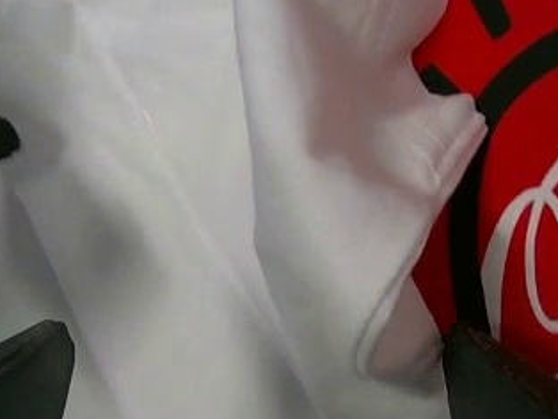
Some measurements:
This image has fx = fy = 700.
[request] Please compute the straight-line distance between the surface at (x=27, y=137) and the surface at (x=11, y=29). Reply in plain English.
[reply] Around 49 mm.
[request] Which is nearest the camera out of the surface at (x=397, y=183) and the surface at (x=489, y=387)? Reply in plain English.
[reply] The surface at (x=489, y=387) is the nearer one.
[request] Which lies at the greater depth: the surface at (x=57, y=348) or the surface at (x=194, y=235)? Reply in plain English.
[reply] That's the surface at (x=194, y=235).
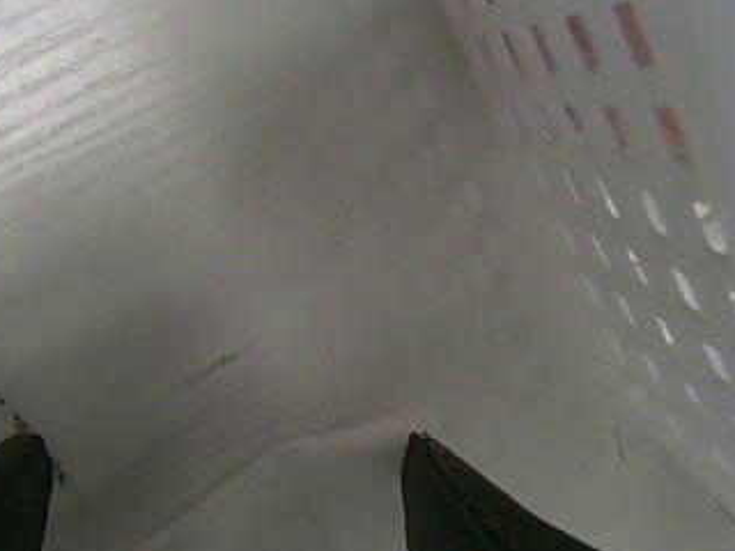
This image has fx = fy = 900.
[request] Please compute the straight-line distance between the surface at (x=256, y=416) and the surface at (x=327, y=361). Reply in plain English.
[reply] Around 16 mm.
